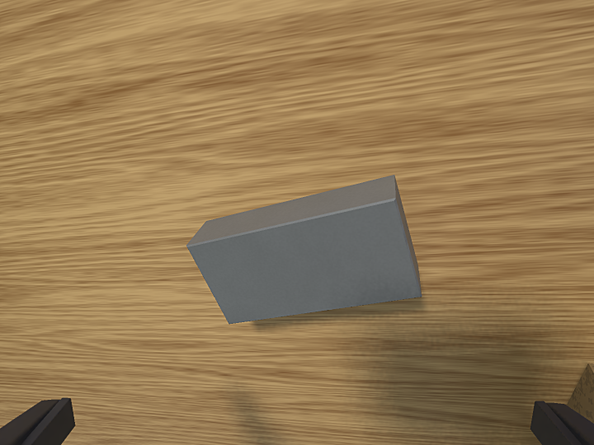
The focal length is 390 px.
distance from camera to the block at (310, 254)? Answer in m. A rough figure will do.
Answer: 0.12 m
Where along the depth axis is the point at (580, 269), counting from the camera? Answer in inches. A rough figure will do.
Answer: 5 in
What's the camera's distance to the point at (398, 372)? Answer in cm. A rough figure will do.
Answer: 16 cm
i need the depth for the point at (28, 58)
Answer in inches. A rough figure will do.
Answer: 5 in
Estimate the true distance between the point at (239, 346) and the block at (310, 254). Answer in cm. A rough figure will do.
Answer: 7 cm
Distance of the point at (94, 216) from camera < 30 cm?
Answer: Yep
